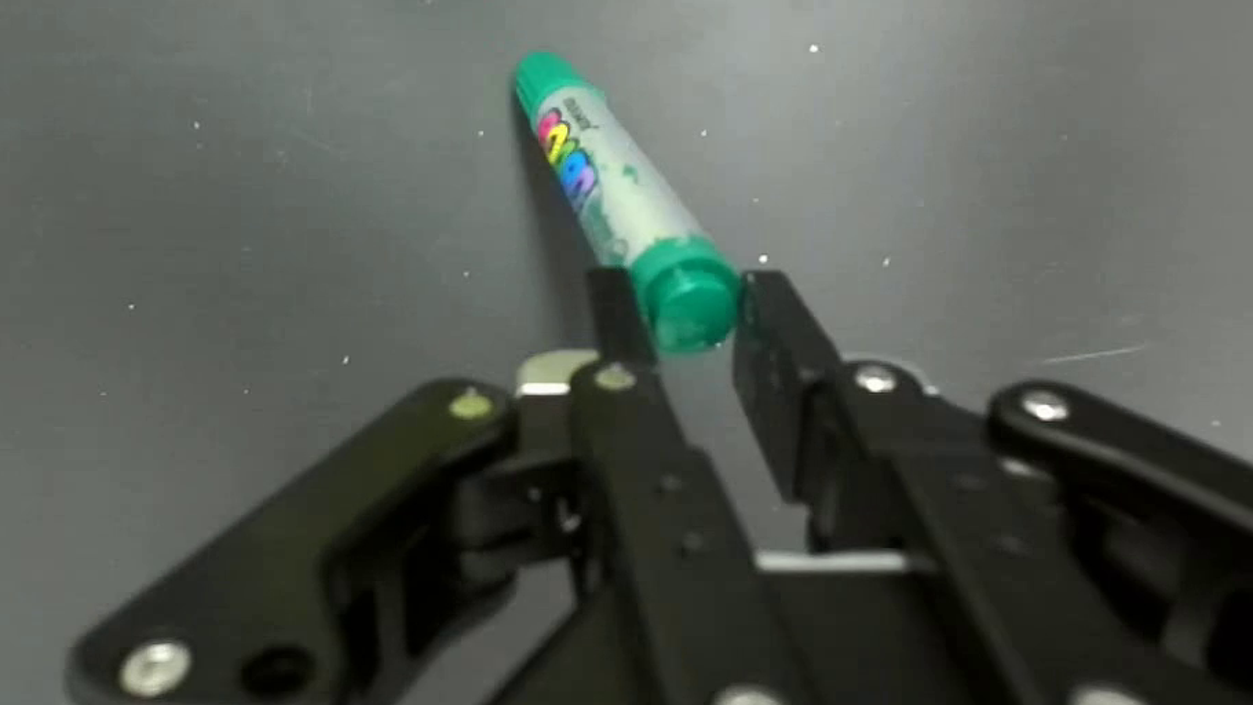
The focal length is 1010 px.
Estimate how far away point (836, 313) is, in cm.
26.3
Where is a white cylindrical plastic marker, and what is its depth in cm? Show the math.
Location: (625, 185)
Opposite edges: (580, 228), (661, 175)
Size in the image = √((661 − 580)² + (228 − 175)²) = 97 px
Real size ≈ 1.9 cm
Distance = focal length × real size / size in the image = 1010 × 1.9 / 97 = 19.8 cm
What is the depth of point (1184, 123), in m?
0.252
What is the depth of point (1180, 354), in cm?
25.0
